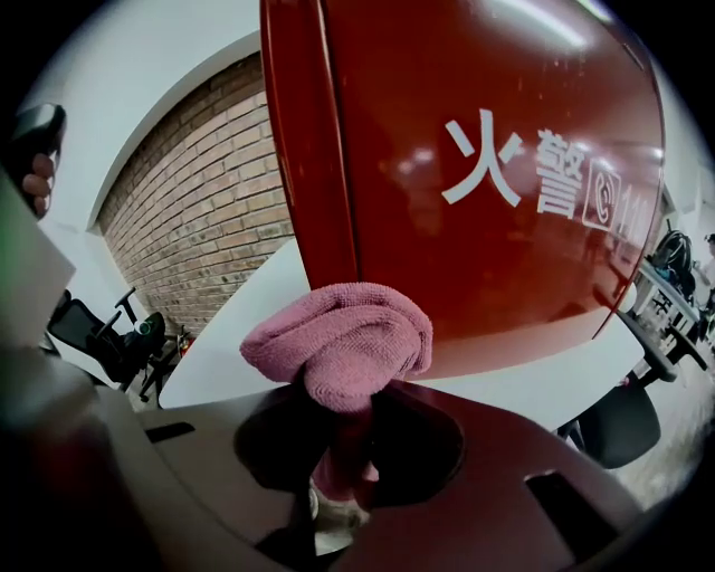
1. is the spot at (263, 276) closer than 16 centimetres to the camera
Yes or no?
no
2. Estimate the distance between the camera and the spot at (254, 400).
about 5.9 centimetres
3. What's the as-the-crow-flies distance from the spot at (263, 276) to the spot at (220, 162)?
about 51.8 centimetres
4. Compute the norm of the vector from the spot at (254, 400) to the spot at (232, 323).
about 26.1 centimetres
